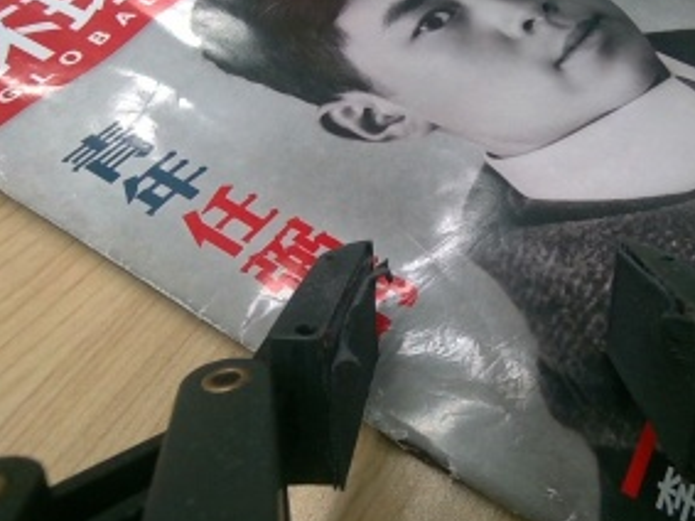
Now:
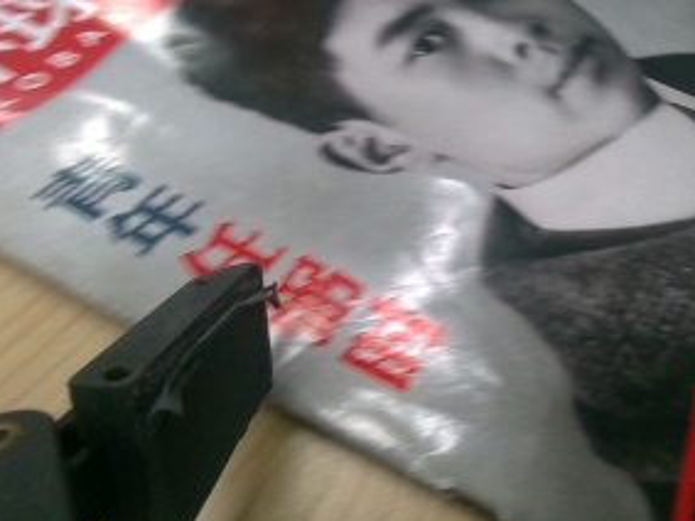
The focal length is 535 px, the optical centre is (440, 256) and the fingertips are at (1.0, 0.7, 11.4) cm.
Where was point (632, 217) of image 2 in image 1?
[623, 190]
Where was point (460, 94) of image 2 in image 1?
[461, 67]
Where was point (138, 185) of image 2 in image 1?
[152, 151]
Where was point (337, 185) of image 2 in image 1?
[332, 152]
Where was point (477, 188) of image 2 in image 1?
[467, 156]
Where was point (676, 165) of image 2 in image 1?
[676, 139]
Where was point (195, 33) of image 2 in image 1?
[216, 13]
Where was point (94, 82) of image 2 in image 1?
[124, 58]
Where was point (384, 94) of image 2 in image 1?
[386, 67]
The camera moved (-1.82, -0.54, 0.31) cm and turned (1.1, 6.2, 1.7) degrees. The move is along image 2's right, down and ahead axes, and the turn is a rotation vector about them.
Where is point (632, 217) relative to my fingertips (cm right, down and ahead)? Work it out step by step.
Same point in image 1: (623, 190)
Lens distortion: small
With the camera's turn undone = (623, 190) rotated by (-1.1, -6.2, -1.7) degrees = (558, 198)
Parallax in x = 558 - 632 = -74 px
Pixels from centre = 558 - 440 = 118 px
Depth = (focal length · move right - pixels from centre · move ahead) / parallax = (535 · (-1.82) - 118 · 0.31) / (-74) = (-973.7 - 36.58) / (-74) = -1010.28 / (-74) = 13.7 cm
Right of the camera = (x - centre x) · depth / focal length = (632 - 440) · 13.7 / 535 = 4.9 cm
Down from the camera = (y - centre y) · depth / focal length = (217 - 256) · 13.7 / 535 = -1.0 cm
Offset = (right, down, depth) - fingertips = (4.9, -1.0, 13.7) - (1.0, 0.7, 11.4) = (3.9, -1.7, 2.3) cm
Between the fingers? no
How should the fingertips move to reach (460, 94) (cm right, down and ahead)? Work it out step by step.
Same point in image 1: (461, 67)
Lens distortion: small
With the camera's turn undone = (461, 67) rotated by (-1.1, -6.2, -1.7) degrees = (398, 78)
Parallax in x = 398 - 460 = -62 px
Pixels from centre = 398 - 440 = -42 px
Depth = (focal length · move right - pixels from centre · move ahead) / parallax = (535 · (-1.82) - (-42) · 0.31) / (-62) = (-973.7 - (-13.02)) / (-62) = -960.68 / (-62) = 15.5 cm
Right of the camera = (x - centre x) · depth / focal length = (460 - 440) · 15.5 / 535 = 0.6 cm
Down from the camera = (y - centre y) · depth / focal length = (94 - 256) · 15.5 / 535 = -4.7 cm
Offset = (right, down, depth) - fingertips = (0.6, -4.7, 15.5) - (1.0, 0.7, 11.4) = (-0.4, -5.4, 4.1) cm
Between the fingers? no
